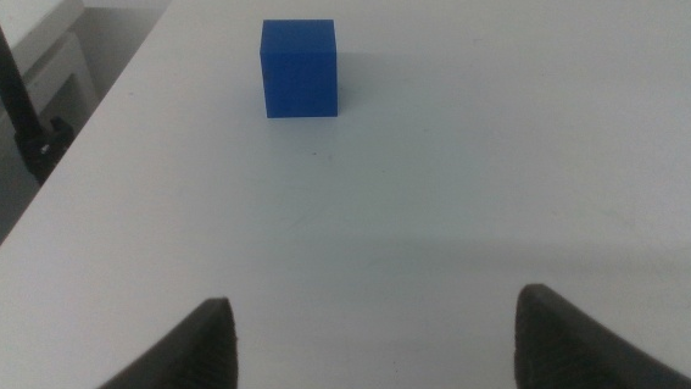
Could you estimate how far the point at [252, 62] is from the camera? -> About 46.1cm.
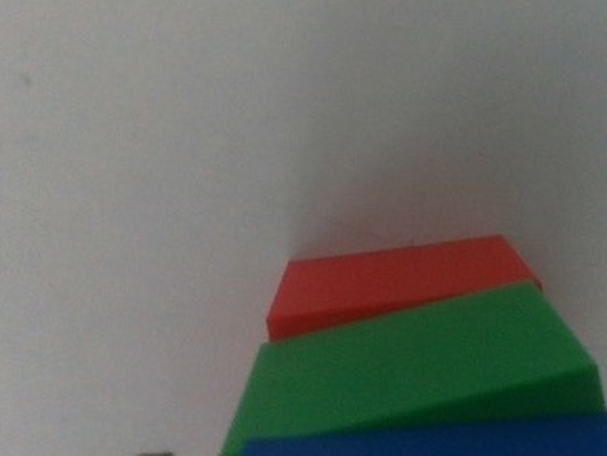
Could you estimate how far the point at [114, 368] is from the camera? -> About 21.9cm.
